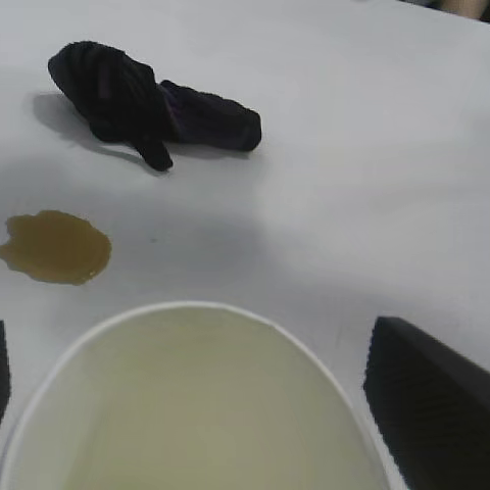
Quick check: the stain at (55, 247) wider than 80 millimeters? no
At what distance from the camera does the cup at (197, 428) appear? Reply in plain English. The depth at the cup at (197, 428) is 145 millimeters.
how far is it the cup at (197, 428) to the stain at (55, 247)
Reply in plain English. Between the cup at (197, 428) and the stain at (55, 247), the distance is 104 millimeters.
